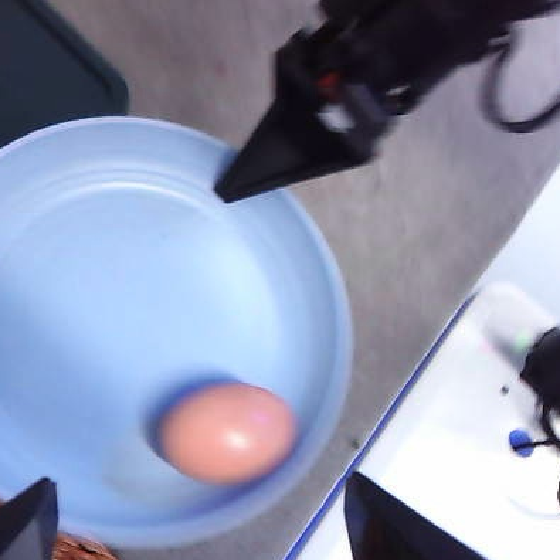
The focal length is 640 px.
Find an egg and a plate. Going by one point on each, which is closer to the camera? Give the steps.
Egg: at (228, 433), depth ≈ 26.8 cm
Plate: at (87, 284), depth ≈ 29.8 cm
Comparison: 26.8 < 29.8
Closer: egg
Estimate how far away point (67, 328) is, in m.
0.29
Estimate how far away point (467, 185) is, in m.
0.53
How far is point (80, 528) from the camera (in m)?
0.25
